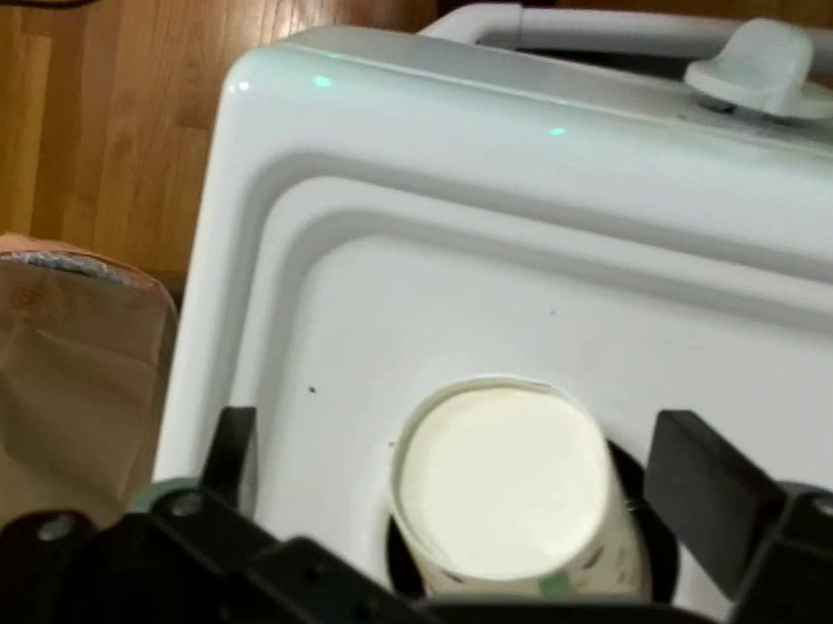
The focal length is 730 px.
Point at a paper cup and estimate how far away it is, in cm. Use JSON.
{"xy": [508, 500], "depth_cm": 19.3}
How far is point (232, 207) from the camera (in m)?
0.237
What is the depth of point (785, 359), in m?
0.236
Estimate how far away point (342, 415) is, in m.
0.263
